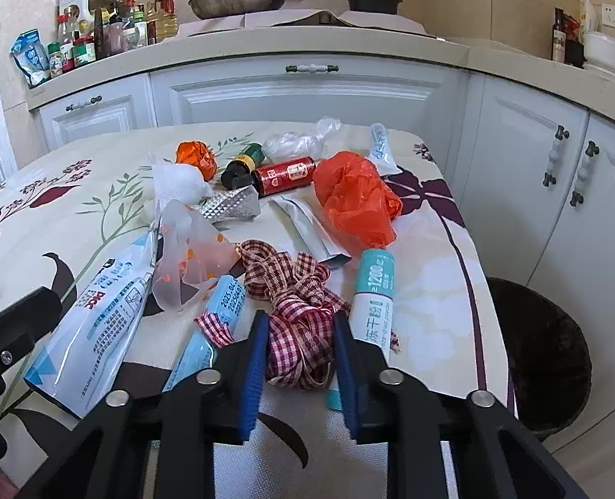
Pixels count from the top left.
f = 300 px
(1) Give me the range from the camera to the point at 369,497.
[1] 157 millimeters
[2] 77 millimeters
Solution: [2] 77 millimeters
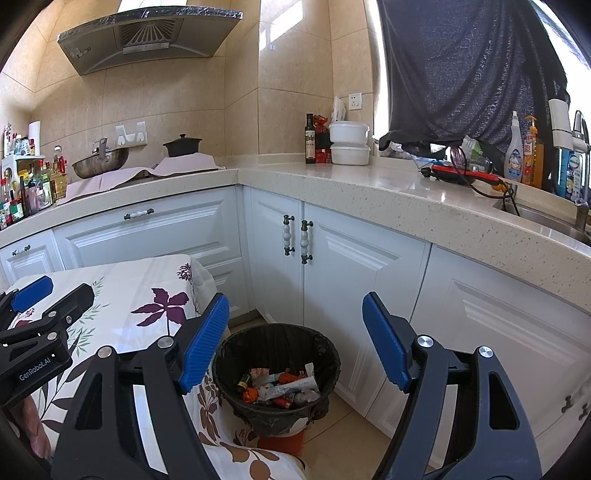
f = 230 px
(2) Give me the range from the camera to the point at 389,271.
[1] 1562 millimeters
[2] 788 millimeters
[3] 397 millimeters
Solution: [3] 397 millimeters
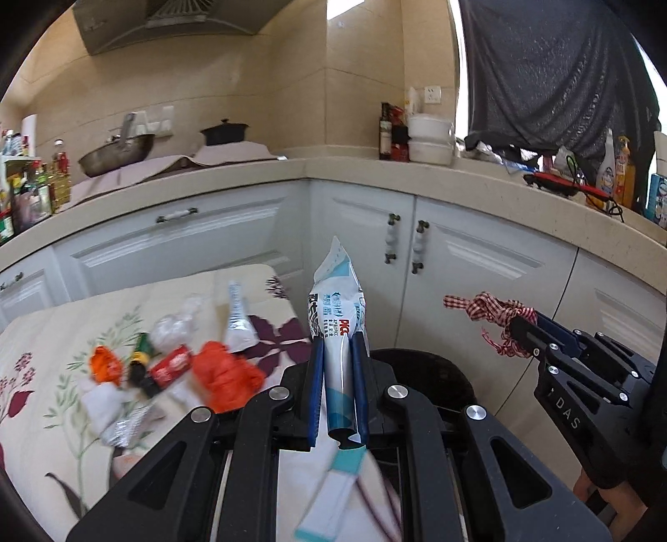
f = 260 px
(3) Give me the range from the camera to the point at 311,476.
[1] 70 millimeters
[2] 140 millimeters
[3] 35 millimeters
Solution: [2] 140 millimeters
